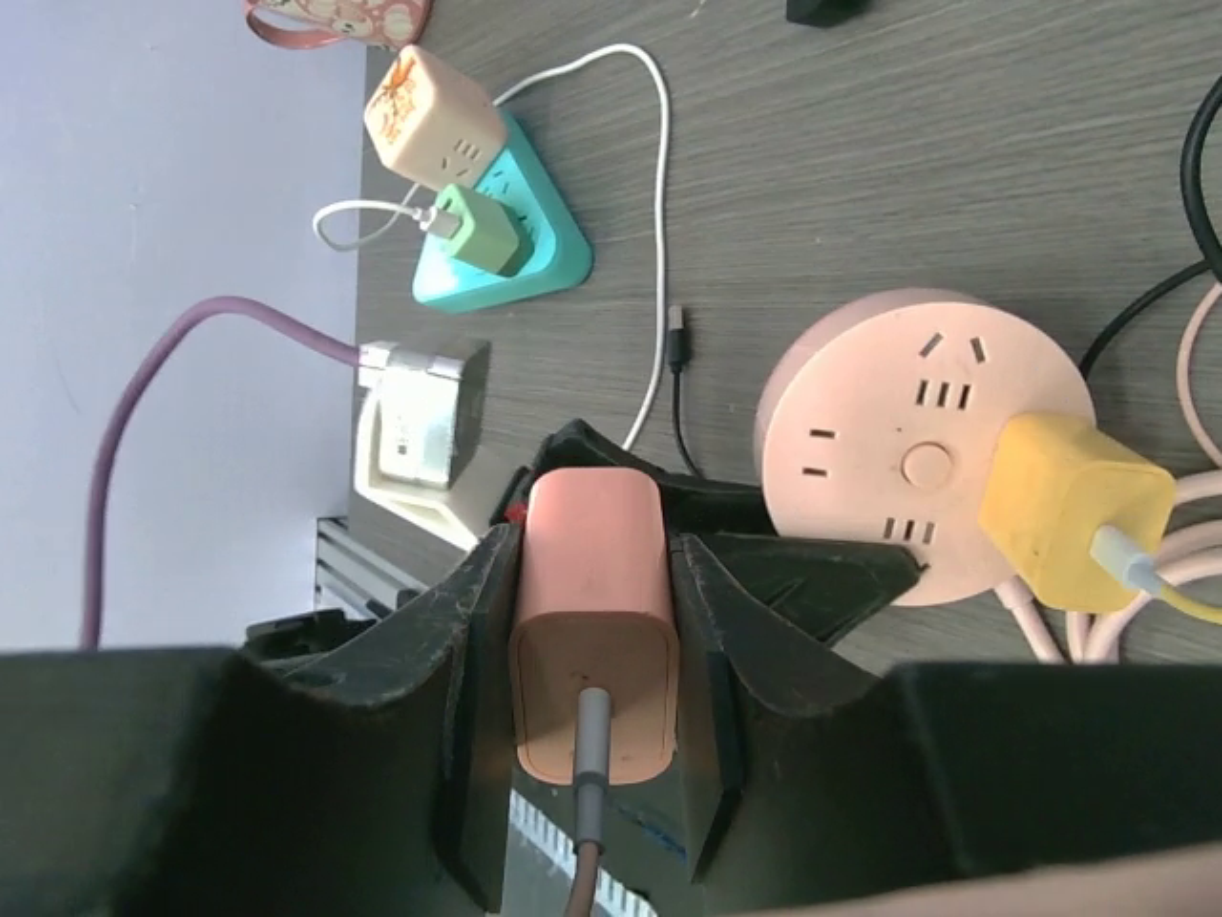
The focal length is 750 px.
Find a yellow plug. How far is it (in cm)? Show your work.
Location: (1062, 478)
Opposite edges: (1033, 589), (1104, 435)
Size in the image = √((1104 − 1033)² + (589 − 435)²) = 170 px
True size ≈ 4.5 cm
Depth = focal length × true size / size in the image = 750 × 4.5 / 170 = 19.9 cm
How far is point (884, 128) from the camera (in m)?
0.295
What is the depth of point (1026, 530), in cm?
20.1
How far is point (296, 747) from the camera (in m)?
0.046
